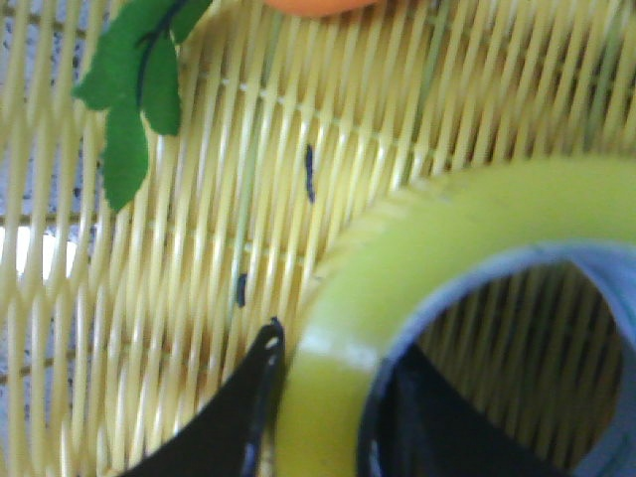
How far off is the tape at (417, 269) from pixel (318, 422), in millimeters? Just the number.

32

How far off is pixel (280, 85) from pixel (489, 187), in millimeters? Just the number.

72

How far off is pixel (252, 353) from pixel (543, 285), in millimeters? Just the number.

85

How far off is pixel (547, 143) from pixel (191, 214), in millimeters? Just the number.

100

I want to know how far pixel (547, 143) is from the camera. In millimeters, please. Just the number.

135

